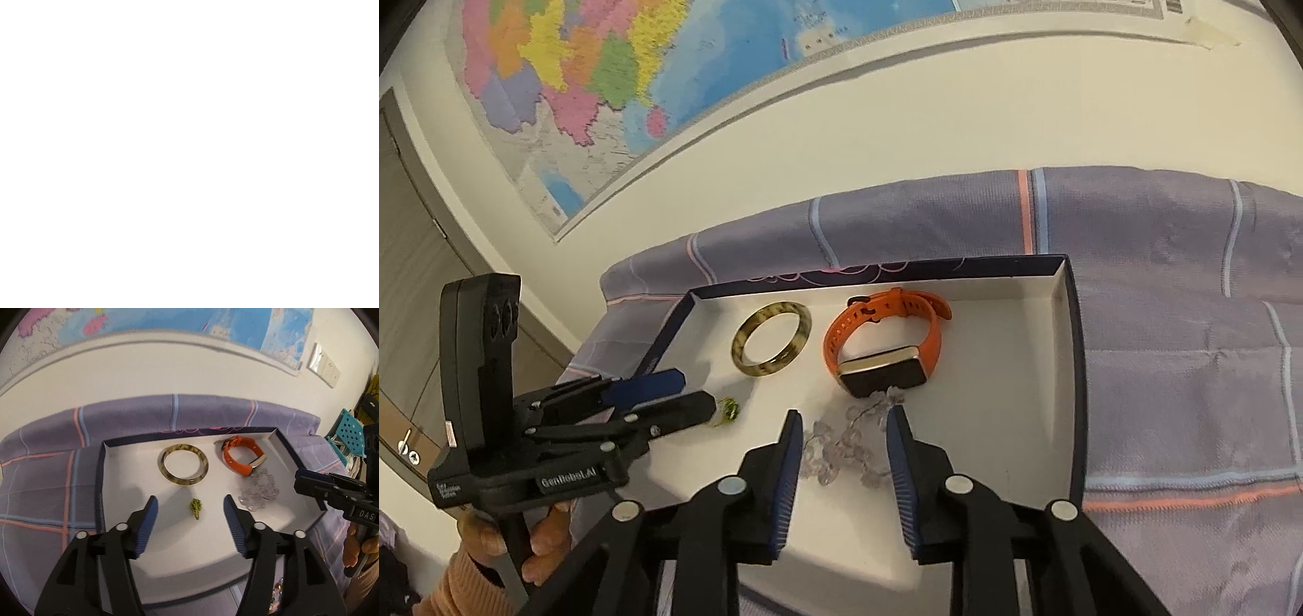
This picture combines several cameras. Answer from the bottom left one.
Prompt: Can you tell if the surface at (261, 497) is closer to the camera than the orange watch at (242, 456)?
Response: yep

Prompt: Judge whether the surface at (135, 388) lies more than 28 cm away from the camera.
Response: nope

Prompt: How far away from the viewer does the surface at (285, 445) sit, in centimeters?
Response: ~23.2 cm

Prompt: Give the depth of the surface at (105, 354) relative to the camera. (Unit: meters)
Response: ~0.142 m

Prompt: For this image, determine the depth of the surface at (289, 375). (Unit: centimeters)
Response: ~24.6 cm

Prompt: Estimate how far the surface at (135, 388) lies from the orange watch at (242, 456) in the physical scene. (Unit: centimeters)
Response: ~20.3 cm

